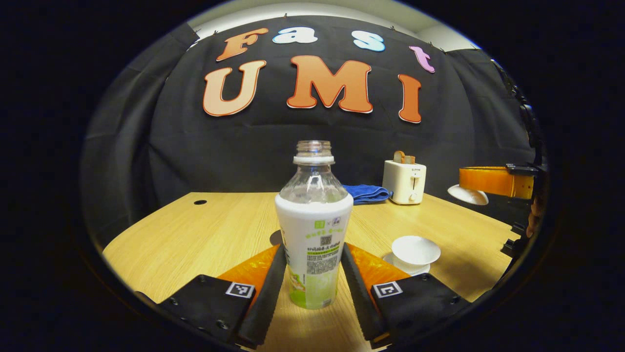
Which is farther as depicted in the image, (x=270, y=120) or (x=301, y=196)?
(x=270, y=120)

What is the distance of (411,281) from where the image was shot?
0.193ft

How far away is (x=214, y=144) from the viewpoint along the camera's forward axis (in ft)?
1.71

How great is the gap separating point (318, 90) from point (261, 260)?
24.09 inches

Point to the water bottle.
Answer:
(314, 230)

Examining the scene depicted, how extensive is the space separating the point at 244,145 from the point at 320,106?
33.6cm

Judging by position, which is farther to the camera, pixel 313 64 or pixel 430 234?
pixel 313 64

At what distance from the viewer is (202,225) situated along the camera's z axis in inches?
12.48

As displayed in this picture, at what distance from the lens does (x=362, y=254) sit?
114 millimetres

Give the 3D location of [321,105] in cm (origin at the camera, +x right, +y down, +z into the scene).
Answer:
(3.5, -31.5, 53.4)

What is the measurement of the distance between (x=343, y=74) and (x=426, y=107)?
1.546 ft

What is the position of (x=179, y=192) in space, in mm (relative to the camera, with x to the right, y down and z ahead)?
(-639, 76, 550)

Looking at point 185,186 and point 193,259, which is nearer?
point 193,259

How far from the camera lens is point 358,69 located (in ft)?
1.62

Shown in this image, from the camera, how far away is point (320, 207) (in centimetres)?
9.1

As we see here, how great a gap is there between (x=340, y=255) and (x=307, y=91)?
1.953ft

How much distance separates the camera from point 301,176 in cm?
10.4

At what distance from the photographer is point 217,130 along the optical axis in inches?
19.93
